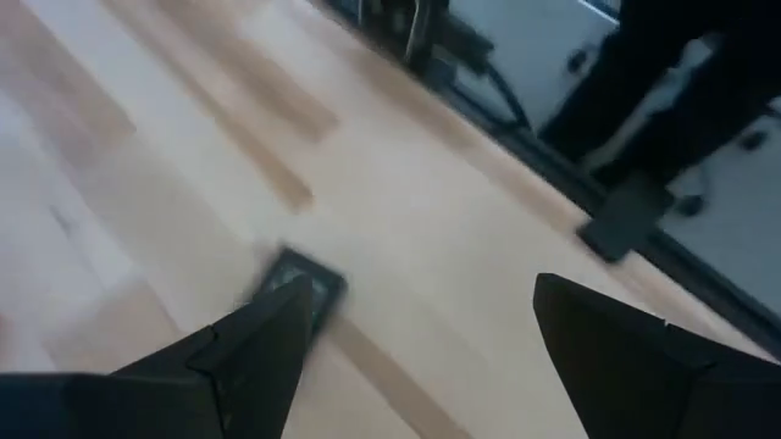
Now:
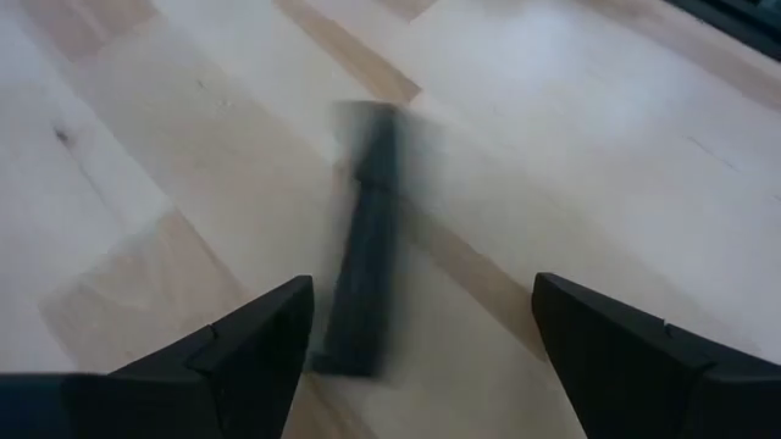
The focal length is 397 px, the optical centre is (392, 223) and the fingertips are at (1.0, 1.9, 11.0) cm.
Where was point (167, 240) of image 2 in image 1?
[133, 299]
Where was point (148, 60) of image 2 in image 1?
[128, 167]
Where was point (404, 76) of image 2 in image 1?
[303, 185]
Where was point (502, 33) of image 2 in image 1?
[377, 156]
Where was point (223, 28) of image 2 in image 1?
[183, 144]
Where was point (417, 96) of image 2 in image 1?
[311, 201]
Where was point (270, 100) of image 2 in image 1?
[211, 200]
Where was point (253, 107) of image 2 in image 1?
[199, 205]
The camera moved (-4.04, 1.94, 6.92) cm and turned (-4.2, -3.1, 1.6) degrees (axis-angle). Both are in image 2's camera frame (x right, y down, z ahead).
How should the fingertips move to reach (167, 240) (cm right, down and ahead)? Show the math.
In image 1: (133, 299)
Lens distortion: small
With the camera's turn undone = (133, 299) rotated by (4.2, 3.1, -1.6) degrees = (167, 274)
Disparity in y = 274 - 240 = 34 px
Pixels from centre = 274 - 223 = 51 px
Depth = (focal length * move down - pixels from centre * move ahead) / disparity = (397 * 1.94 - 51 * 6.92) / 34 = (770.18 - 352.92) / 34 = 417.26 / 34 = 12.3 cm
Right of the camera = (x - centre x) * depth / focal length = (167 - 392) * 12.3 / 397 = -7.0 cm
Down from the camera = (y - centre y) * depth / focal length = (240 - 223) * 12.3 / 397 = 0.5 cm
From the fingertips = (right, down, depth) - fingertips = (-7.0, 0.5, 12.3) - (1.0, 1.9, 11.0) = (-8.0, -1.4, 1.3) cm
Between the fingers? no
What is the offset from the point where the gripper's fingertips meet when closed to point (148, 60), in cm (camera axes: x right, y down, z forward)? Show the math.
In image 1: (128, 167)
Lens distortion: small
With the camera's turn undone = (128, 167) rotated by (4.2, 3.1, -1.6) degrees = (153, 146)
Disparity in y = 146 - 60 = 86 px
Pixels from centre = 146 - 223 = -77 px
Depth = (focal length * move down - pixels from centre * move ahead) / disparity = (397 * 1.94 - (-77) * 6.92) / 86 = (770.18 - (-532.84)) / 86 = 1303.02 / 86 = 15.2 cm
Right of the camera: about -9.5 cm
Down from the camera: about -6.3 cm
From the fingertips = (right, down, depth) - fingertips = (-9.5, -6.3, 15.2) - (1.0, 1.9, 11.0) = (-10.5, -8.2, 4.2) cm
Between the fingers? no
